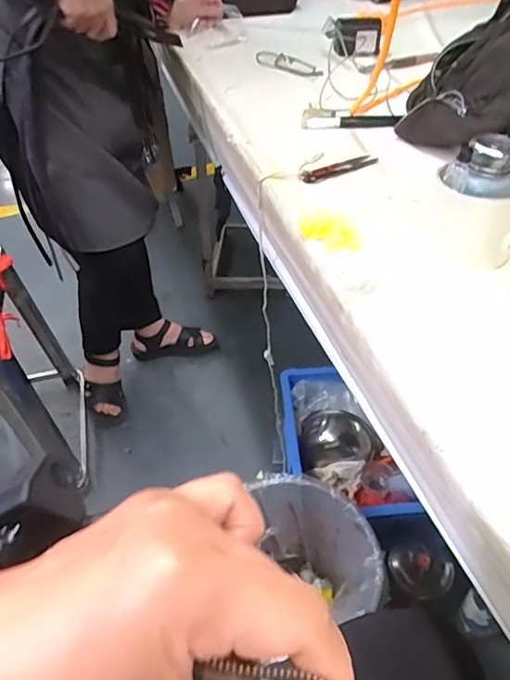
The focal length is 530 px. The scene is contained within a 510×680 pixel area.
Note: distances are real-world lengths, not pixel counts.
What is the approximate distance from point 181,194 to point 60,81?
116.8cm

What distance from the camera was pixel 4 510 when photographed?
0.21 meters

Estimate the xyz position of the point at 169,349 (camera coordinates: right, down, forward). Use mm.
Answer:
(-240, 27, 1489)

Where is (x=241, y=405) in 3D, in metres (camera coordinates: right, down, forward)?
(-0.037, 0.182, 1.482)

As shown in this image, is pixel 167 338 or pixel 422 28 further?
pixel 167 338

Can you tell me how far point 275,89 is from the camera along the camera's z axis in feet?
2.90

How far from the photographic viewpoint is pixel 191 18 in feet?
3.45

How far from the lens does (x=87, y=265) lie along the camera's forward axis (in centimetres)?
103.1

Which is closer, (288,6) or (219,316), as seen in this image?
(288,6)

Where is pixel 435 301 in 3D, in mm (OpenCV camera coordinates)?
(156, -33, 462)

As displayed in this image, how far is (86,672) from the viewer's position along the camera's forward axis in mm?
141

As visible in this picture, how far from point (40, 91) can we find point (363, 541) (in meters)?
0.81

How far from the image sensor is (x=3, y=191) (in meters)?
2.61

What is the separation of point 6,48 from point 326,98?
483mm

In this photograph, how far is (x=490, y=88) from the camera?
0.64 metres

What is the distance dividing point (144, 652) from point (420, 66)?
3.256 ft

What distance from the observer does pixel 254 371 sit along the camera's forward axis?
4.825 feet

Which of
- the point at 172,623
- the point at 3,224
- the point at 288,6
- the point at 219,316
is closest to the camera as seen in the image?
the point at 172,623

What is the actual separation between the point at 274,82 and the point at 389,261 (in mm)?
558

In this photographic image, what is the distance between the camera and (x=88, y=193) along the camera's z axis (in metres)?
0.93

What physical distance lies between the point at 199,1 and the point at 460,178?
841mm

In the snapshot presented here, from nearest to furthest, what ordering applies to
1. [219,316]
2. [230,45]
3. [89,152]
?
[89,152], [230,45], [219,316]

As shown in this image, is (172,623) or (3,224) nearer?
(172,623)
